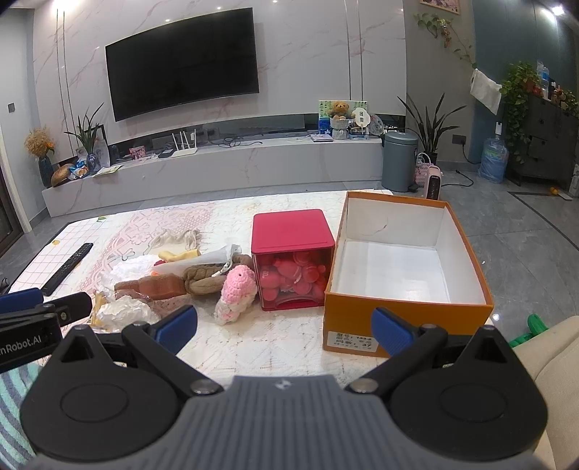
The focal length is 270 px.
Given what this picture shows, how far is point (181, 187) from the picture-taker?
5.921 ft

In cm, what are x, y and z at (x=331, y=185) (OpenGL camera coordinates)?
(30.6, 41.6, -181.1)

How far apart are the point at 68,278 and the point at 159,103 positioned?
156.7 cm

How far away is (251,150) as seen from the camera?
66.75 inches

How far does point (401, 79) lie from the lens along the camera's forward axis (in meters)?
1.61

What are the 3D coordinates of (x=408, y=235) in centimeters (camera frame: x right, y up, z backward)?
(24.0, 2.2, -49.9)

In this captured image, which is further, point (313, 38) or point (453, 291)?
point (313, 38)

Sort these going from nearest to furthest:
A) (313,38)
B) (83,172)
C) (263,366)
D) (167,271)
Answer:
(263,366) < (167,271) < (313,38) < (83,172)

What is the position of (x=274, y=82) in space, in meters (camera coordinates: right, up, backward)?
(-0.086, 1.128, -1.631)

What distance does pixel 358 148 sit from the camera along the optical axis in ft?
5.61

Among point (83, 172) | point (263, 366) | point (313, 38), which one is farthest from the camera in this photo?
point (83, 172)

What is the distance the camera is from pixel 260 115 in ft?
5.80

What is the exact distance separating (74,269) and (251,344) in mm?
521

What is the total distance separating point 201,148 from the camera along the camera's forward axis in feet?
5.91

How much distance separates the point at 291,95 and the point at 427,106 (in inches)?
42.65

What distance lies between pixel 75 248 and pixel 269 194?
130.1cm

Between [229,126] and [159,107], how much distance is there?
1.804ft

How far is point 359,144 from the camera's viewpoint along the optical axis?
1.69 m

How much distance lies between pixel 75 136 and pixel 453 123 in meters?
3.22

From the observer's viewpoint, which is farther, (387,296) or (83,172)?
(83,172)

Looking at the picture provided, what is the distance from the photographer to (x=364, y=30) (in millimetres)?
1406

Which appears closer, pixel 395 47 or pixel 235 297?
pixel 235 297

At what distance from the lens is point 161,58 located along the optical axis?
1.38 meters
